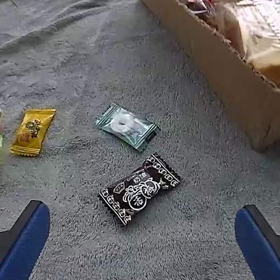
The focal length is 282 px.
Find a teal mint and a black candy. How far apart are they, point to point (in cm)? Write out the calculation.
Teal mint: at (127, 127), depth ≈ 20.9 cm
Black candy: at (140, 188), depth ≈ 17.6 cm
Offset across the image ≈ 4.0 cm
Depth offset = 20.9 − 17.6 = 3.3 cm
Distance = √(offset across the image² + depth offset²) = √(4.0² + 3.3²) = 5.2 cm
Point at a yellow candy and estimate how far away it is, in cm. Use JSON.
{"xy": [31, 132], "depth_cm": 21.5}
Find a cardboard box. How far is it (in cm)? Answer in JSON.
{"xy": [252, 99], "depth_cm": 16.0}
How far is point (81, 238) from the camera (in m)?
0.170
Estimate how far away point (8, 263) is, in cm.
7.0
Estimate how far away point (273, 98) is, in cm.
14.1
